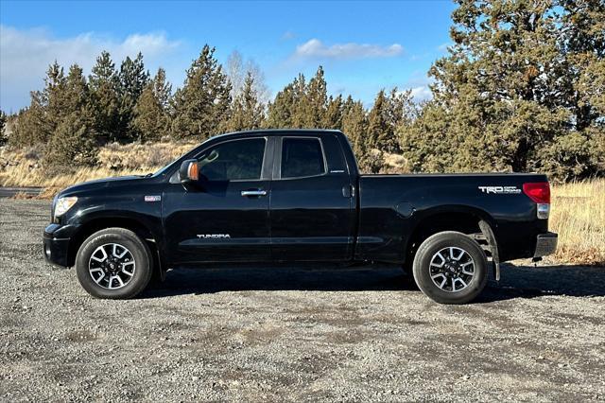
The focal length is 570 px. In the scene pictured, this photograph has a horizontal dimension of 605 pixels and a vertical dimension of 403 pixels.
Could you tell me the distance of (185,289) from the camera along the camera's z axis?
279 inches

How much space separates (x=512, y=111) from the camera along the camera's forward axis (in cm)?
2595

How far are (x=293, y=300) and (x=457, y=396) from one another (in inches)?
115

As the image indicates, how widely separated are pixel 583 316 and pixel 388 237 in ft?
7.20

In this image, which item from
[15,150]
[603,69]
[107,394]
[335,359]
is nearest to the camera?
[107,394]

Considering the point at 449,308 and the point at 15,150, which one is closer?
the point at 449,308

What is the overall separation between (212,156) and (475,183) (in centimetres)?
306

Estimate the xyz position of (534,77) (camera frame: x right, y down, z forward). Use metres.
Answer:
(10.61, -5.68, 25.88)

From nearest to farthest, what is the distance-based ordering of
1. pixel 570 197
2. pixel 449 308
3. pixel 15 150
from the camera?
1. pixel 449 308
2. pixel 570 197
3. pixel 15 150

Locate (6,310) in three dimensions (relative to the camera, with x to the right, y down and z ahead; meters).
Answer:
(-3.12, 1.15, 5.96)

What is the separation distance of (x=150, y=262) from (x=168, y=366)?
7.56 feet

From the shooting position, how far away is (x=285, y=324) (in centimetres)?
553

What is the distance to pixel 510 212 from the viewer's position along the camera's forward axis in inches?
254

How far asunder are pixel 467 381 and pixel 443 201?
8.86 feet

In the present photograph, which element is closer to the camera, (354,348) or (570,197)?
(354,348)

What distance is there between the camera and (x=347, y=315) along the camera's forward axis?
5.91 m

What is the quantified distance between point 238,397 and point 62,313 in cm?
291

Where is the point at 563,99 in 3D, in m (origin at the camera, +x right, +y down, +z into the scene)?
(12.30, -4.78, 26.64)

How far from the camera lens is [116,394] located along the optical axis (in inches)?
151

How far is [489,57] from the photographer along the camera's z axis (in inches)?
1036

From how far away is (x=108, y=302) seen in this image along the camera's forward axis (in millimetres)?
6355

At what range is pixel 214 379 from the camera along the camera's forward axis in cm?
412

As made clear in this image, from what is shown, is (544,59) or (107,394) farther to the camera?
(544,59)
